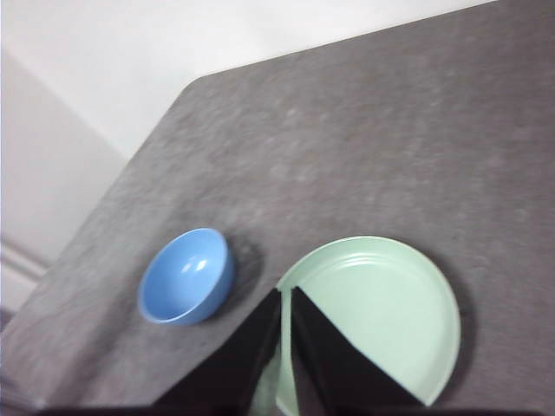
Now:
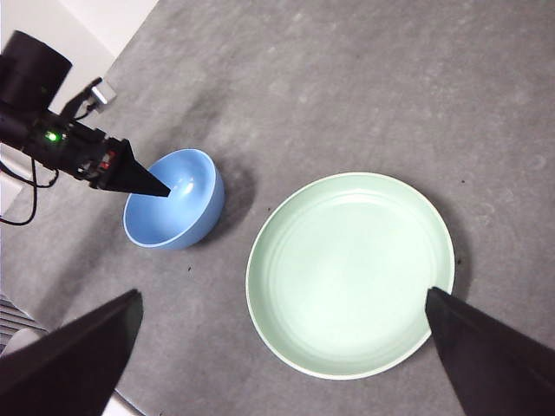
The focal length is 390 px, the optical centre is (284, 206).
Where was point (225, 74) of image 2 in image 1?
[230, 163]
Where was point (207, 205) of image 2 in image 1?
[219, 278]
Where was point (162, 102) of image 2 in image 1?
[174, 192]
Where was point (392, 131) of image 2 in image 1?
[385, 199]
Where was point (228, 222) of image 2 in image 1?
[239, 294]
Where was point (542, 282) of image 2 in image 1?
[541, 323]
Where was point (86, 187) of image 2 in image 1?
[101, 275]
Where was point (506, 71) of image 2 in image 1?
[478, 140]
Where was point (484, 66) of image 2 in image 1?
[458, 138]
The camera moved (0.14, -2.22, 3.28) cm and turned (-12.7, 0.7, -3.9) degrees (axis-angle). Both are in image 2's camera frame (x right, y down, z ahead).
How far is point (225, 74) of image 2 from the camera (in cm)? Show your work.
In image 1: (230, 163)
Lens distortion: small
With the camera's turn undone = (230, 163) rotated by (12.7, -0.7, 3.9) degrees = (228, 68)
Parallax in y = 68 - 74 = -6 px, too small to triangulate
Estimated depth ~ 63.5 cm
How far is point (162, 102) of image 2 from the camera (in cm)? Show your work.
In image 1: (174, 192)
Lens distortion: small
With the camera's turn undone = (174, 192) rotated by (12.7, -0.7, 3.9) degrees = (169, 95)
Parallax in x = 169 - 162 = 7 px, too small to triangulate
Estimated depth ~ 67.5 cm
